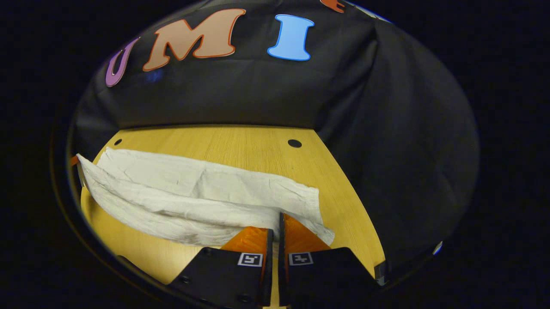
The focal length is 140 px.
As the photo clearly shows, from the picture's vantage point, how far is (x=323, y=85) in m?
0.401

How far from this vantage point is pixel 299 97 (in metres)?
0.435

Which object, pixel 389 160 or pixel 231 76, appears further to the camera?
pixel 389 160

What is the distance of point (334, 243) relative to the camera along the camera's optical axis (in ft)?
0.773

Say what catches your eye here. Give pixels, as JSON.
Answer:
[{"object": "trousers", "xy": [193, 189]}]

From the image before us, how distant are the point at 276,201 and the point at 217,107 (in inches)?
14.78

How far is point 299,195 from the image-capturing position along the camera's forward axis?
32.1 cm

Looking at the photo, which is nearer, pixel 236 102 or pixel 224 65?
pixel 224 65

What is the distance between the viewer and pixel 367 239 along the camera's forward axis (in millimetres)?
245

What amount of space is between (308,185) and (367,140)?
42.2 centimetres

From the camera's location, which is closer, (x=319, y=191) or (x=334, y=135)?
(x=319, y=191)

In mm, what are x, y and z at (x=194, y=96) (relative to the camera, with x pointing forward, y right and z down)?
(340, -258, -221)

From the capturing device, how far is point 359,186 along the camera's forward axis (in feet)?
1.983

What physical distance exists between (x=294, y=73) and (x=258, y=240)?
454mm

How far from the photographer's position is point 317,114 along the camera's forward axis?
0.523m

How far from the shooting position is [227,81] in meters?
0.326

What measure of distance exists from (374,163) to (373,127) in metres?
0.189

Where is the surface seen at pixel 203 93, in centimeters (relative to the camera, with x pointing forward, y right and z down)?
(33.9, -22.6, -22.8)
